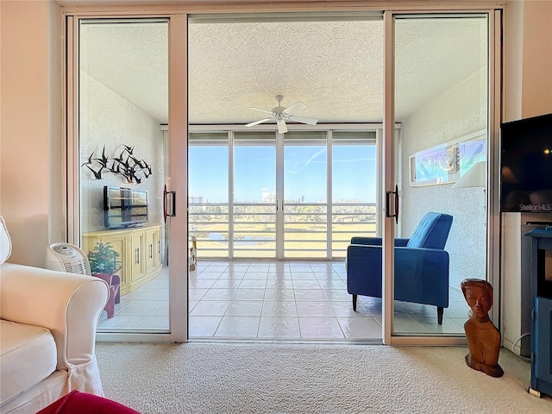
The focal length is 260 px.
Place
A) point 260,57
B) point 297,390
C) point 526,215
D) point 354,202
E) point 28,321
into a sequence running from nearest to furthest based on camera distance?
1. point 28,321
2. point 297,390
3. point 526,215
4. point 260,57
5. point 354,202

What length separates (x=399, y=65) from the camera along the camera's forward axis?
2.24 metres

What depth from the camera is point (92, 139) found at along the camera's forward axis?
2.34 meters

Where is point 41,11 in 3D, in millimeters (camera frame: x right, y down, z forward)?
(-1610, -1343, 1790)

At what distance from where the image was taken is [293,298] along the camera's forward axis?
2855 millimetres

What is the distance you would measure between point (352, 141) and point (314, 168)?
0.87 m

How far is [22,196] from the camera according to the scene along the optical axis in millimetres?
1785

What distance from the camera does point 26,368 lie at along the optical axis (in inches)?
38.1

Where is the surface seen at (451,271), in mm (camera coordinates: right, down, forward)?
(1493, 547, 2215)

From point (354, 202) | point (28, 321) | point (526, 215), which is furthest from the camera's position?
point (354, 202)

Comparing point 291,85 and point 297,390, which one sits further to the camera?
point 291,85

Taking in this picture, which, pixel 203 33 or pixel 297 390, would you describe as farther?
pixel 203 33

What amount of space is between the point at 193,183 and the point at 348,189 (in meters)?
2.91

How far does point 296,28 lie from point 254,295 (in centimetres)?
269

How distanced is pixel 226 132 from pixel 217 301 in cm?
326

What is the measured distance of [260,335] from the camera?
202 cm

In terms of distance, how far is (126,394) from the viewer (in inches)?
54.6

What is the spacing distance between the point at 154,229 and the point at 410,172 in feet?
12.2

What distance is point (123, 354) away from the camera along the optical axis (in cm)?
175

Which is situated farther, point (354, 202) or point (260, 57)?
point (354, 202)

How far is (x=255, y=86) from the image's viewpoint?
10.9 ft

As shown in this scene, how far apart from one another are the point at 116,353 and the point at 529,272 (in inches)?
111

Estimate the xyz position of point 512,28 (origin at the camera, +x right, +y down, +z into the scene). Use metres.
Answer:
(1.63, -1.22, 1.79)
